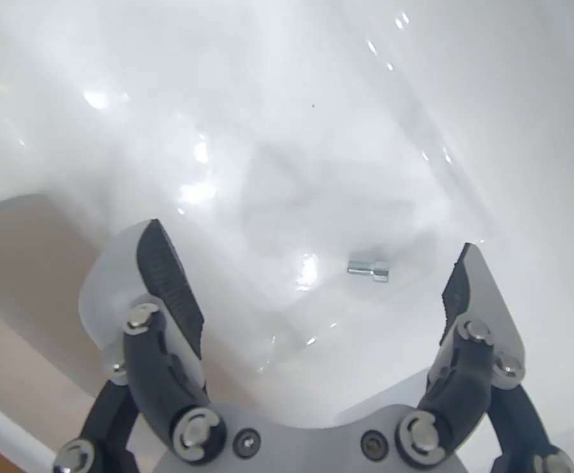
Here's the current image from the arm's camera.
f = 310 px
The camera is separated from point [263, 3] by 12.6 cm.
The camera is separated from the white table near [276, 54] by 13.4 cm.
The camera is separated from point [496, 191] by 14.6 cm.
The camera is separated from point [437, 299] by 17.3 cm.
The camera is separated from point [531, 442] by 6.5 cm.
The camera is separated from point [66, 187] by 17.0 cm.
